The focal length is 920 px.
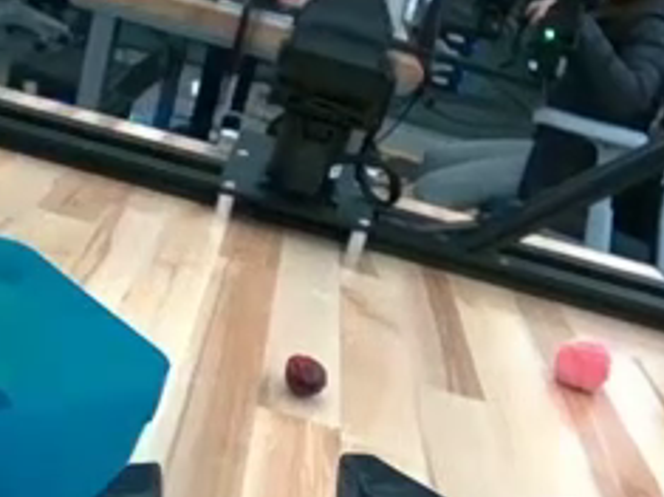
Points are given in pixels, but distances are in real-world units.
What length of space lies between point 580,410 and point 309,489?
0.799ft

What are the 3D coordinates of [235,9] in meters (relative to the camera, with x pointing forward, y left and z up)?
(2.122, 0.226, 0.536)

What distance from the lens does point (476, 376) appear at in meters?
0.594

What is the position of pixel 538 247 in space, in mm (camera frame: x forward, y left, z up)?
(843, -173, -1)

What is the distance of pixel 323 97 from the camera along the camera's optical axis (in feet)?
2.370

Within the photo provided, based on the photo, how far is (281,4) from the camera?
7.382 ft

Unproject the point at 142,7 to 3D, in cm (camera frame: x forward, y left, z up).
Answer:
(207.0, 43.0, 54.1)

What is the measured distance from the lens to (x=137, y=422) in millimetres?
326

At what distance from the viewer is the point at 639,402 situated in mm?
639

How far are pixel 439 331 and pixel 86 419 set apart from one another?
0.378 meters

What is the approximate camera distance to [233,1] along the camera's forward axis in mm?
2195

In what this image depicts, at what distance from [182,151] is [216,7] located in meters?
1.379

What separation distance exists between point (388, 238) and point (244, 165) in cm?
13.5

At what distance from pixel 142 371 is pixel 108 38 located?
6.126 ft

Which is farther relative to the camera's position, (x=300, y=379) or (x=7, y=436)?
(x=300, y=379)

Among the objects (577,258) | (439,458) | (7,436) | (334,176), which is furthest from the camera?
(577,258)

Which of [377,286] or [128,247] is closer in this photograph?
[128,247]

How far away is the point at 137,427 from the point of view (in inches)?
12.92

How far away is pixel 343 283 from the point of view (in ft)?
2.234

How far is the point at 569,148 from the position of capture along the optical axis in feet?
7.478

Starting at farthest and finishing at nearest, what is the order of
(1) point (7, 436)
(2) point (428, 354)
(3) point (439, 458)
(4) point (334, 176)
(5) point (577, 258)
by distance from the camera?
(5) point (577, 258), (4) point (334, 176), (2) point (428, 354), (3) point (439, 458), (1) point (7, 436)

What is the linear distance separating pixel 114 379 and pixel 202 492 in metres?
0.069
